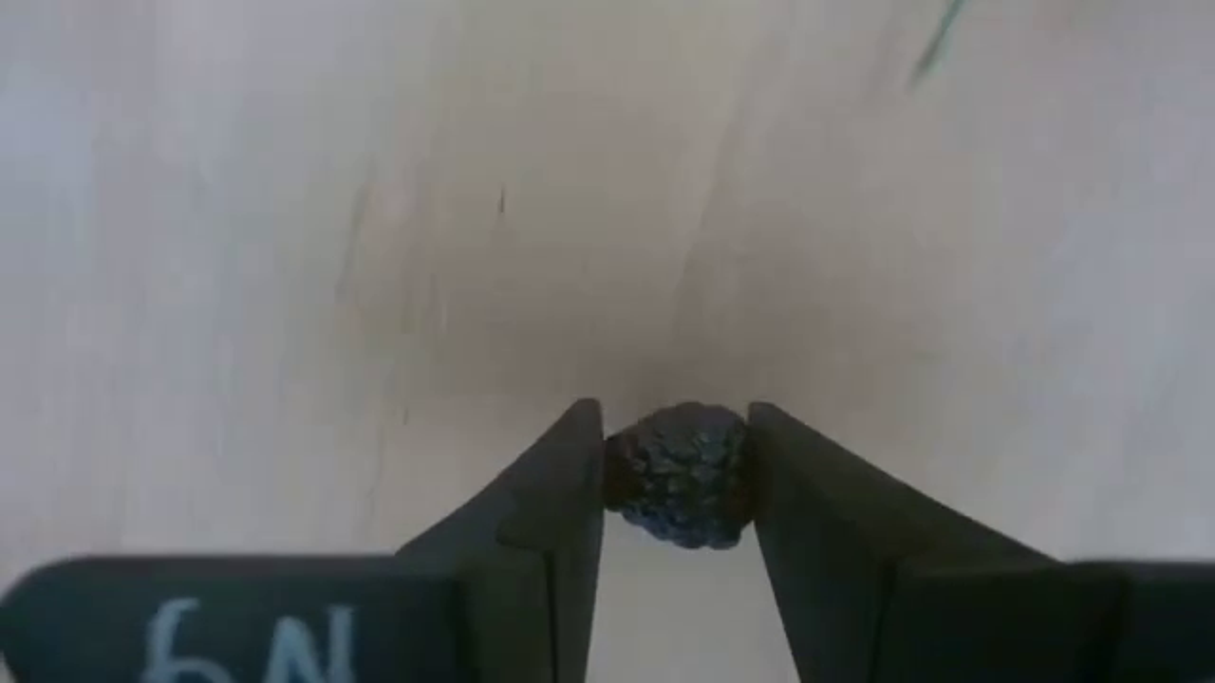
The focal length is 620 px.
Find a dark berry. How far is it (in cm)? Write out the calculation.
Location: (678, 477)
Edges: (678, 405), (678, 545)
Apparent size = 545 - 405 = 140 px
Physical size ≈ 2.2 cm
Depth = focal length * physical size / apparent size = 620 * 2.2 / 140 = 9.7 cm
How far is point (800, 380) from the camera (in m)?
0.117
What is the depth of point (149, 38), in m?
0.101
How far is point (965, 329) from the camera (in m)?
0.115
